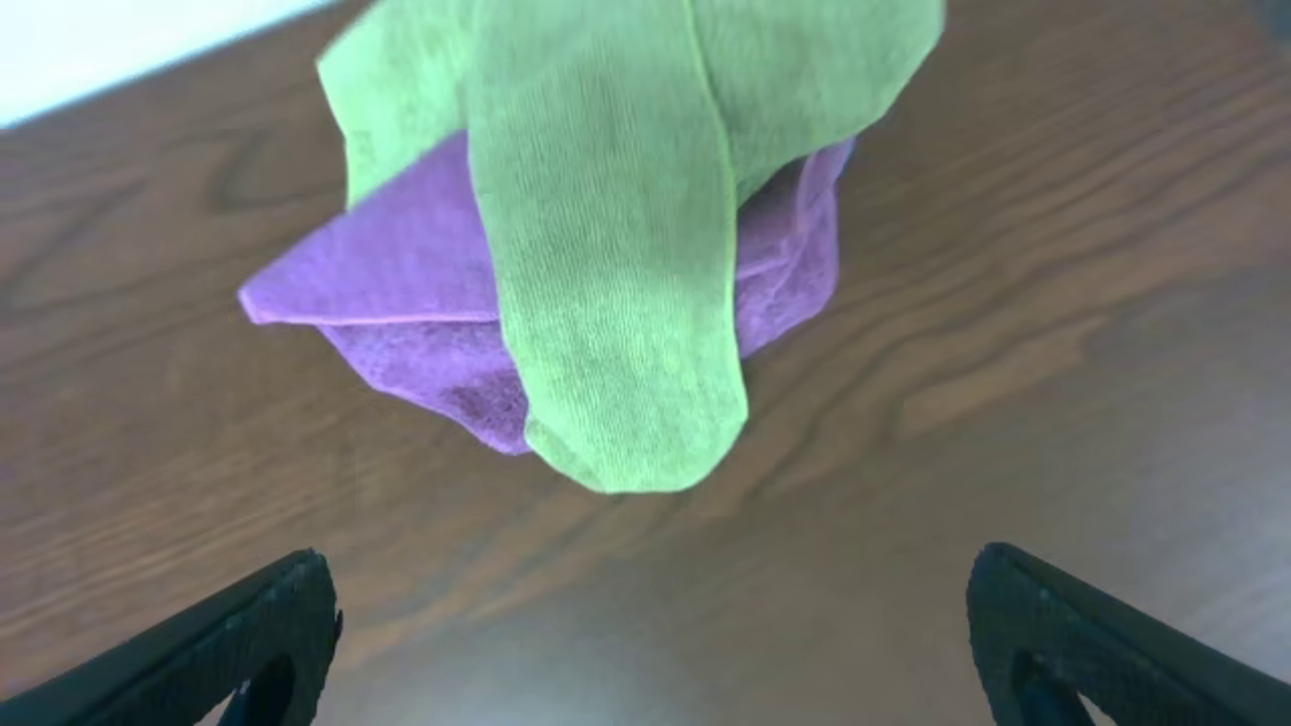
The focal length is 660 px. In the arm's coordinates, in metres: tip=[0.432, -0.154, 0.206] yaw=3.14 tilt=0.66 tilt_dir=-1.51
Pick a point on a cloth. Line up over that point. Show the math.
Cloth: at (384, 281)
Going straight down, the gripper lands at: (663, 540)
Offset right in the picture: about -0.128 m
Offset up in the picture: about 0.116 m
Picture right, in the arm's axes = (cos(yaw), sin(yaw)) = (cos(3.14), sin(3.14)) = (-1.000, 0.002)
Picture up, in the arm's axes = (-sin(yaw), cos(yaw)) = (-0.002, -1.000)
Move = offset right * picture right + offset up * picture up = -0.128 * (-1.000, 0.002) + 0.116 * (-0.002, -1.000) = (0.128, -0.116) m
Target = tip + move = (0.432, -0.154) + (0.128, -0.116) = (0.560, -0.270) m
Length of the move = sqrt(0.128^2 + (-0.116)^2) = 0.173 m
Already lined up (within 0.02 m)? 0.173 >= 0.02, so no
